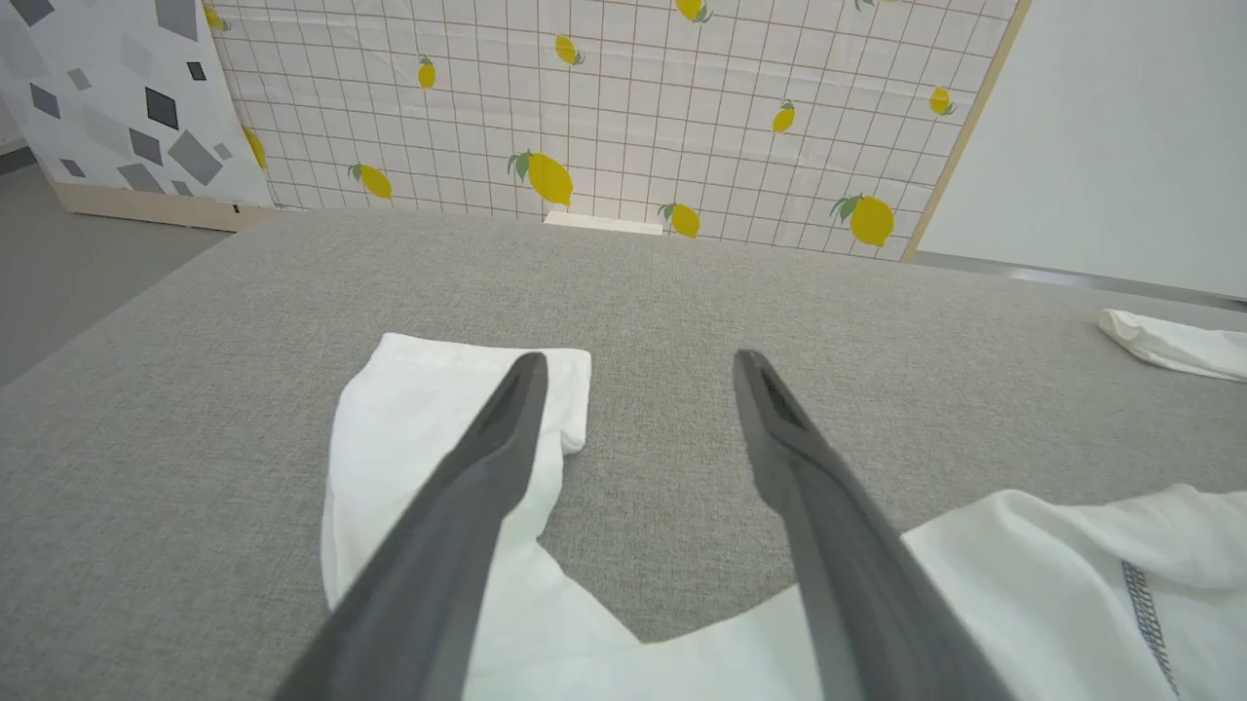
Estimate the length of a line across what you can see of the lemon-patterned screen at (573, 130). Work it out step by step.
Real size: about 123.9 cm
Edges: (253, 130), (968, 130)
Size in the image = 968 - 253 = 715 px
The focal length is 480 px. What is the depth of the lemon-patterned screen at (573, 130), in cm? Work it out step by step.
Depth = focal length * real size / size in the image = 480 * 123.9 / 715 = 83.2 cm
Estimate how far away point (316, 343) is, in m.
0.254
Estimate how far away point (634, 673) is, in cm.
14.5
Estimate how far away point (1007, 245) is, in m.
1.038
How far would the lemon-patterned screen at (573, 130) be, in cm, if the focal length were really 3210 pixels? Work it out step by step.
Depth = focal length * real size / size in the image = 3210 * 123.9 / 715 = 556.3 cm
